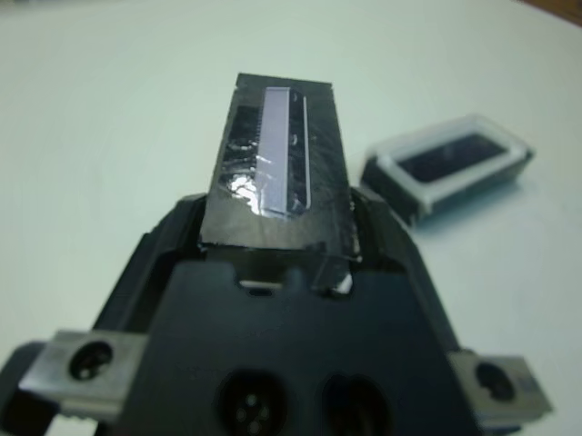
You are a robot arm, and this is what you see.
Seen from the camera, the spot at (541, 116) lies at a depth of 11.4 inches.
Seen from the camera, the spot at (95, 80) lies at a depth of 11.3 inches.
Seen from the camera, the spot at (105, 198) lies at a depth of 7.4 inches.
Seen from the camera, the spot at (346, 132) lies at a depth of 9.9 inches.
Seen from the camera, the spot at (151, 242) lies at a depth of 3.1 inches.
Seen from the camera, the spot at (56, 196) lies at a depth of 7.4 inches.
The range from the camera to the spot at (119, 341) is 2.0 inches.
